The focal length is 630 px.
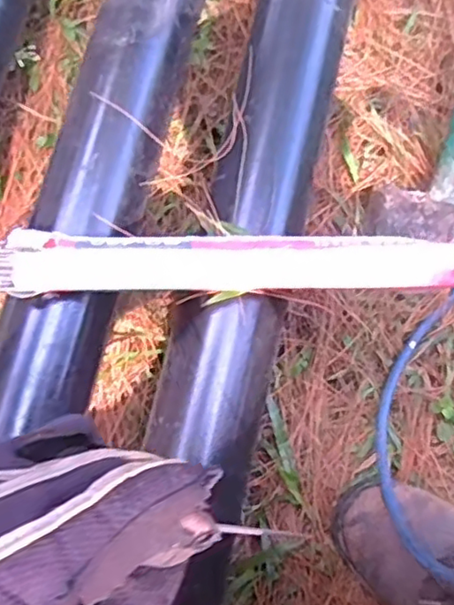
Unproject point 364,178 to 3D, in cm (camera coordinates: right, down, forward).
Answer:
(14.6, -13.1, 66.4)

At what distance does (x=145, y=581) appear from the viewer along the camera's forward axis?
222mm

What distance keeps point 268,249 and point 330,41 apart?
0.710 feet

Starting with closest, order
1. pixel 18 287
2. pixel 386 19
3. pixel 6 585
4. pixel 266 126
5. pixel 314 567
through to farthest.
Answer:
1. pixel 6 585
2. pixel 18 287
3. pixel 266 126
4. pixel 314 567
5. pixel 386 19

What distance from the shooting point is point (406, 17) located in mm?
719

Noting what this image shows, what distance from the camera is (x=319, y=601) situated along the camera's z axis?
1.875ft

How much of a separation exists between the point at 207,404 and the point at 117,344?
19.4cm

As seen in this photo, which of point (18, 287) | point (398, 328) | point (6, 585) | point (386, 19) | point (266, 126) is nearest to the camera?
point (6, 585)

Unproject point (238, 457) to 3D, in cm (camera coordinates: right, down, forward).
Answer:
(0.8, 11.6, 46.8)

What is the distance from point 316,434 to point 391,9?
49.2 cm

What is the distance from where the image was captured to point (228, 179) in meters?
0.51

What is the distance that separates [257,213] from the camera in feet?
1.65

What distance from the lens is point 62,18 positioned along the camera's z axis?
69.3cm

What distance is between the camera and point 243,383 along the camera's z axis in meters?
0.47

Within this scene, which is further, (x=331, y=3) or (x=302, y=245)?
(x=331, y=3)

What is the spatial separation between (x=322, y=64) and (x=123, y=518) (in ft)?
1.50

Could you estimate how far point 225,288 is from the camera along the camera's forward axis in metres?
0.46

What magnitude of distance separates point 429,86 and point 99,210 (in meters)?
0.41

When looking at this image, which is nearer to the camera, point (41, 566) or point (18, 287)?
point (41, 566)

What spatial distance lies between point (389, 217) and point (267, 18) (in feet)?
0.74

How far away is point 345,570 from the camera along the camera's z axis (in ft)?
1.92

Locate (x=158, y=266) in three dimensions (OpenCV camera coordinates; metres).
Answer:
(-0.050, -0.026, 0.463)
